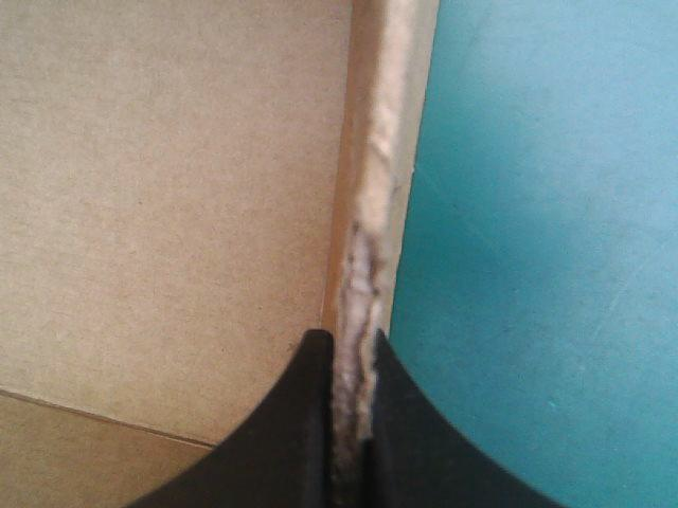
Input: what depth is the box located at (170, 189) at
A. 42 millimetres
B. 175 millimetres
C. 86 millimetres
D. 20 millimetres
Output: B. 175 millimetres
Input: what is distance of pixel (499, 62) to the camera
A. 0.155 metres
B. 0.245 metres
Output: A. 0.155 metres
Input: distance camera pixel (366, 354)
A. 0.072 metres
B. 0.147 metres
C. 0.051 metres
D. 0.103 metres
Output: D. 0.103 metres
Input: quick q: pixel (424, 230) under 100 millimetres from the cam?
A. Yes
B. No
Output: B. No
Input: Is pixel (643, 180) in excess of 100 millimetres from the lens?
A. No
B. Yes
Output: B. Yes
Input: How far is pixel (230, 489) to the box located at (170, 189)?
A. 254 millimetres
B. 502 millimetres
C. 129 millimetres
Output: C. 129 millimetres
